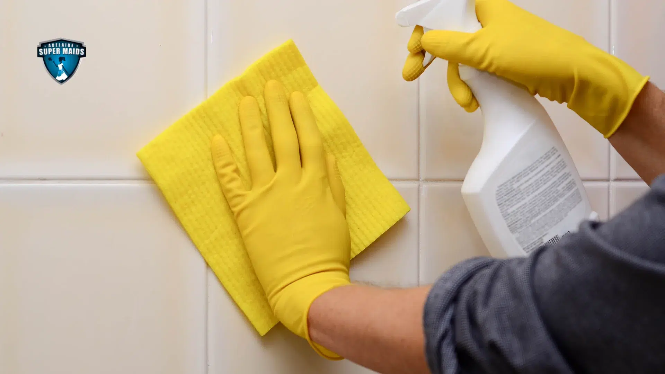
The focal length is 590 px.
Query: Could you estimate how far the bottle label is from the camera (cm)? Round it. Write numbers in words.
Result: fifty-four centimetres
Query: Tell me the distance from the viewpoint to the point at 526,305. Give it in cm. Round it. Write numbers in words.
Result: thirty-seven centimetres
Query: How far away from the viewer does the yellow rubber glove located at 287,206 sit (cm)? Round it. Write numbers in words.
Result: fifty-five centimetres
Query: Please tell me the depth of the point at 321,280 as seen from the camera. Give it in cm. Round it. Write numbers in words.
Result: fifty-three centimetres
Query: Could you estimate how far the point at 125,125 is from the camera (cm)? Round it. Write numbers in words.
Result: fifty-five centimetres
Query: Let me know the depth of the point at 518,177. Give it in cm. Round it. Write numbers in words.
Result: fifty-three centimetres
Query: What is the Euclidean distance between the point at 321,280 and the bottle label located at 539,201 (cm)? Round it. Write numbers in words.
Result: twenty-one centimetres
Query: How far is the yellow rubber glove located at 287,206 away from the point at 518,177 (cm)? Round it. Write numbers in words.
Result: twenty-one centimetres
